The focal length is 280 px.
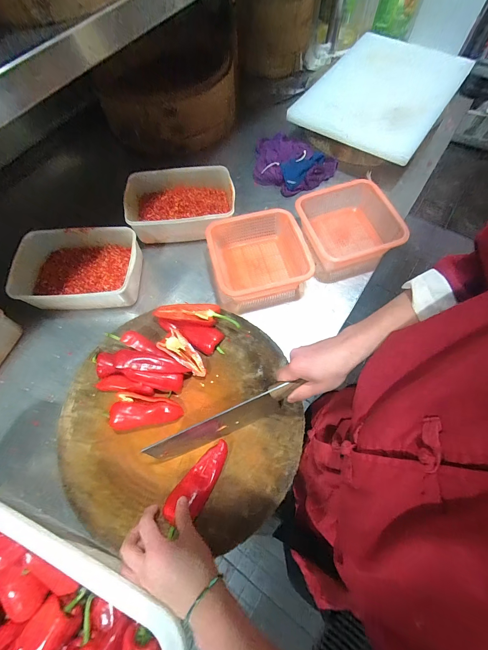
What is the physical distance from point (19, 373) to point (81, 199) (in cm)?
68.7

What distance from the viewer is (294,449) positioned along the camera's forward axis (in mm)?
459

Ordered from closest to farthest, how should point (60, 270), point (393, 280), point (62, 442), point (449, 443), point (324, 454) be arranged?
point (449, 443) < point (324, 454) < point (62, 442) < point (60, 270) < point (393, 280)

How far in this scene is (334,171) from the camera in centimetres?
80.7

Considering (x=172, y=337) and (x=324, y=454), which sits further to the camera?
(x=172, y=337)

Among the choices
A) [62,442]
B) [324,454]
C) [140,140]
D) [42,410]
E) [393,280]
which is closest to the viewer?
[324,454]

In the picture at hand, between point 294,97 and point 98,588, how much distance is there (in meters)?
1.361

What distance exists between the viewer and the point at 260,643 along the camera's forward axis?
274 mm

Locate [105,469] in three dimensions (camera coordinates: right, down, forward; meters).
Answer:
(-0.230, 0.241, 0.460)

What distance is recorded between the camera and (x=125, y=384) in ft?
1.645

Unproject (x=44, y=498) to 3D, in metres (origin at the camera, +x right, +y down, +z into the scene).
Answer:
(-0.359, 0.313, 0.497)

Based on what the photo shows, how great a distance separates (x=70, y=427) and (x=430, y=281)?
1.990 feet

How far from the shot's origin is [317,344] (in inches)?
15.49

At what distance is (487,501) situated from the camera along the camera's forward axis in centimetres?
17.4

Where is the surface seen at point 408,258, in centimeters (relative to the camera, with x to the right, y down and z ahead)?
(105.1, -42.5, 176.4)

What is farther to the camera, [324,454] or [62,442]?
[62,442]

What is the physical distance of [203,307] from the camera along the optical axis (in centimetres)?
55.6

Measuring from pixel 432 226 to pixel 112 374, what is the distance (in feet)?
6.656

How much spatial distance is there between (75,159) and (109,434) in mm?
909

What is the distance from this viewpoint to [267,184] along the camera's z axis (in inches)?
31.62

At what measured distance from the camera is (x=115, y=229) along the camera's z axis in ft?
2.119

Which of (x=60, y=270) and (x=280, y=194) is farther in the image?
(x=280, y=194)

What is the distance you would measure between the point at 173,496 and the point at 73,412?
23.4 cm
